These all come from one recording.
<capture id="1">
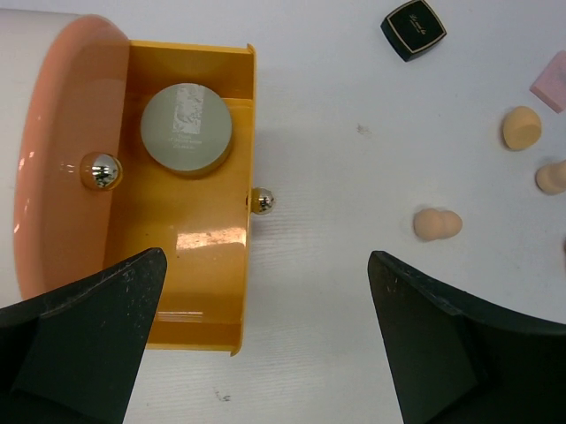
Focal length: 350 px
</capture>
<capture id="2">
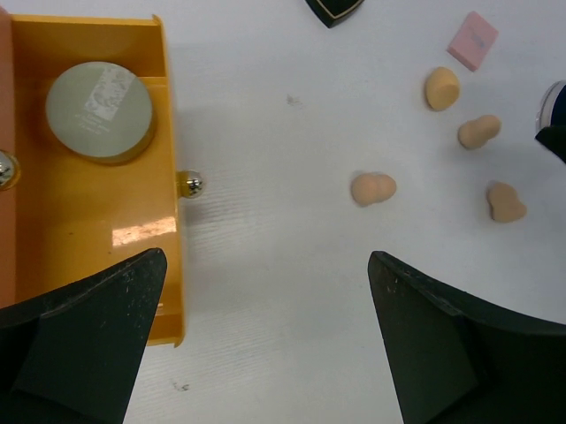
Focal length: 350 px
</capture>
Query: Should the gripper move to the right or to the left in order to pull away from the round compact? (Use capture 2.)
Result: right
